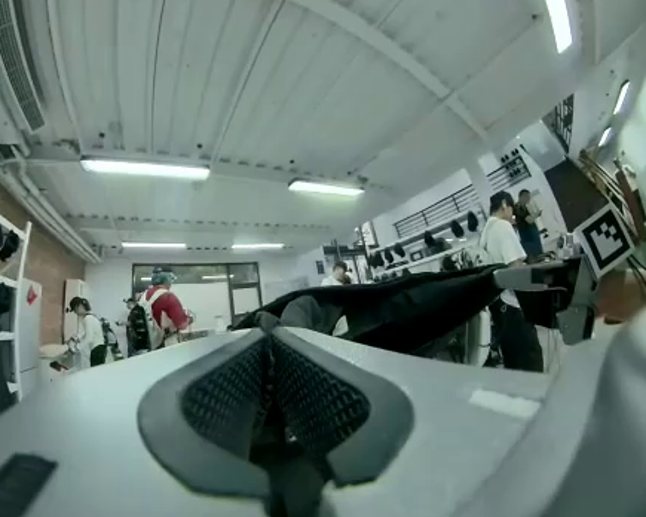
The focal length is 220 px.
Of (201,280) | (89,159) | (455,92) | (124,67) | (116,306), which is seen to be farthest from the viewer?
(201,280)

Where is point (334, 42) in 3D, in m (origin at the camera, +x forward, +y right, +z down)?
(1.253, 0.186, -1.603)

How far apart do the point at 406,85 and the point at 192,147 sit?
7.696 feet

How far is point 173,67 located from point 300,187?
6.169ft

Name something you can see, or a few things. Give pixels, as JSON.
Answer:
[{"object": "black garment", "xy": [421, 305]}, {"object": "marker cube", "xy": [606, 232]}]

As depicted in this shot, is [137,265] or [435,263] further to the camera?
[137,265]

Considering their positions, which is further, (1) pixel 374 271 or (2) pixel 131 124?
(1) pixel 374 271

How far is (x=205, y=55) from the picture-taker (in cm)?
104.8

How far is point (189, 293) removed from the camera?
15.954 feet

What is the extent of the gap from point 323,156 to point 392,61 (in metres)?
1.45

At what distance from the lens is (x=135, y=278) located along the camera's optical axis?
405.9 cm

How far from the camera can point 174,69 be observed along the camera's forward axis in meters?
1.04

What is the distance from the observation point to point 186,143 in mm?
1829

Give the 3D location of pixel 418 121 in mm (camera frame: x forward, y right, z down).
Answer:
(2293, 1174, -1516)

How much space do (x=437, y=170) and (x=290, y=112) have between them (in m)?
3.06

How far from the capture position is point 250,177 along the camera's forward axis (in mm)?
2474

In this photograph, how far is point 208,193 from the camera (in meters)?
2.93

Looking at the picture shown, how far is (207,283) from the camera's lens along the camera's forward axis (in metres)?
5.17
